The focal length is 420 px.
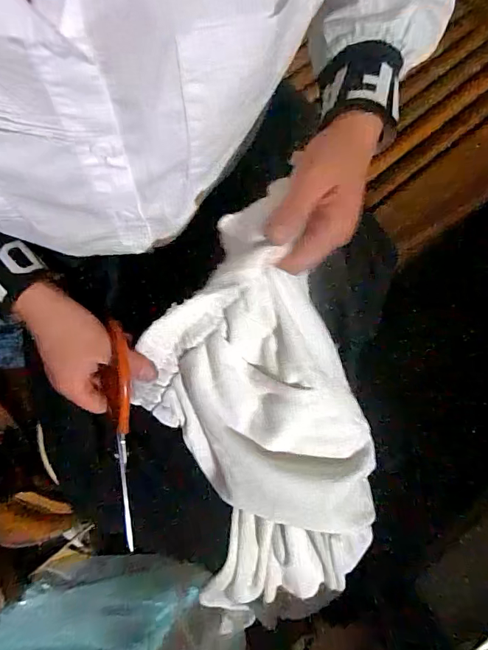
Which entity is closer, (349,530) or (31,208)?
(31,208)

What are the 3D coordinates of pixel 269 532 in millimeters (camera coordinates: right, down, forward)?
(26, 211, 423)

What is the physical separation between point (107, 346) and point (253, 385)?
0.133m

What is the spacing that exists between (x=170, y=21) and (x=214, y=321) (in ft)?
0.681

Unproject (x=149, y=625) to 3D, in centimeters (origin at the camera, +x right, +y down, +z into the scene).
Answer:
(-14.8, 46.9, 64.9)

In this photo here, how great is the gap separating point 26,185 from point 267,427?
257 millimetres

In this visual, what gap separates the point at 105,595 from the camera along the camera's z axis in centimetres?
65.2

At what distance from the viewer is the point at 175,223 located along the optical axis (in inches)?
14.34

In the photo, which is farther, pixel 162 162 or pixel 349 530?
pixel 349 530

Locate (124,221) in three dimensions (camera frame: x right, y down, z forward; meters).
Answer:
(-0.096, -0.083, 0.334)

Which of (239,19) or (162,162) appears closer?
(239,19)

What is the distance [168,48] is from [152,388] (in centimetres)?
27.3

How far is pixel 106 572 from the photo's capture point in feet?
2.185

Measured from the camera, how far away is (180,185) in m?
0.324

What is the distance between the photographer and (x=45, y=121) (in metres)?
0.227

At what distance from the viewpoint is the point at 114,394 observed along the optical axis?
372 mm

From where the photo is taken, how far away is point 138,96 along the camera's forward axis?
0.232 meters

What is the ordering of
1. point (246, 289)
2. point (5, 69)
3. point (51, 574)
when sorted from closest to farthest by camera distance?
point (5, 69) → point (246, 289) → point (51, 574)

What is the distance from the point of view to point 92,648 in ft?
2.020

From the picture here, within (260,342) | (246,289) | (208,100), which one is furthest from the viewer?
(260,342)

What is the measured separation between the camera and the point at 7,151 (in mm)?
234

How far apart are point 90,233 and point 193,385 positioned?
0.512ft

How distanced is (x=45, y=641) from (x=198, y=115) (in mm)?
724
